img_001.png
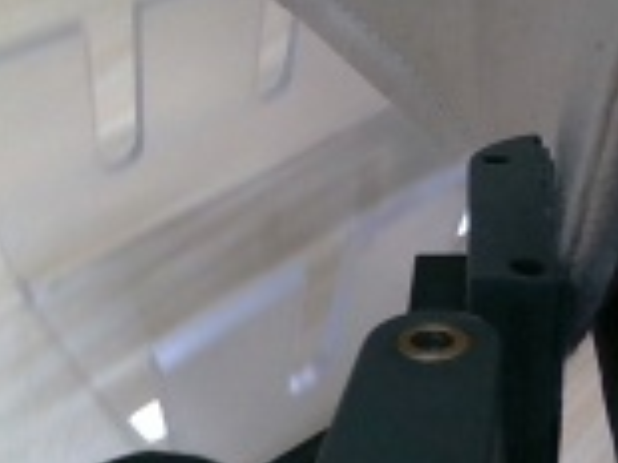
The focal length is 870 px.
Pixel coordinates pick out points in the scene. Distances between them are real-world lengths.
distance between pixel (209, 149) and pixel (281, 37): 31 mm
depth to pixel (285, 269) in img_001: 218 mm
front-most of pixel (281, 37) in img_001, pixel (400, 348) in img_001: Pixel (400, 348) in img_001
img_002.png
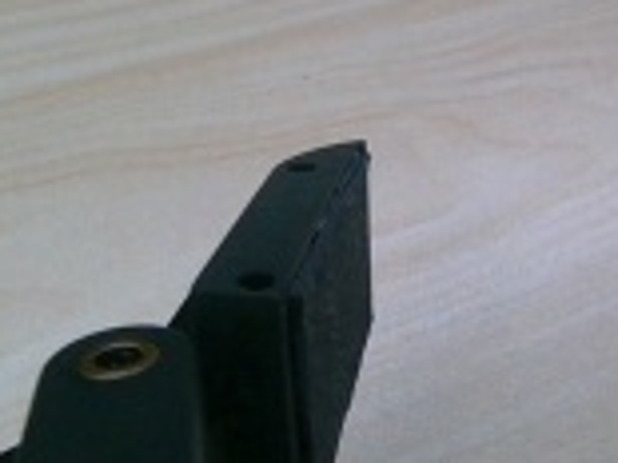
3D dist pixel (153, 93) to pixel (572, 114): 92 mm
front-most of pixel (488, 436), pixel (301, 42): Pixel (488, 436)
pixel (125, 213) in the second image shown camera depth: 185 mm
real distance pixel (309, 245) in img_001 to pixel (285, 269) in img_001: 9 mm
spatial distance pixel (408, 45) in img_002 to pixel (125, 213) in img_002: 72 mm
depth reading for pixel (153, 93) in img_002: 201 mm
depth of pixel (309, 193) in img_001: 231 mm
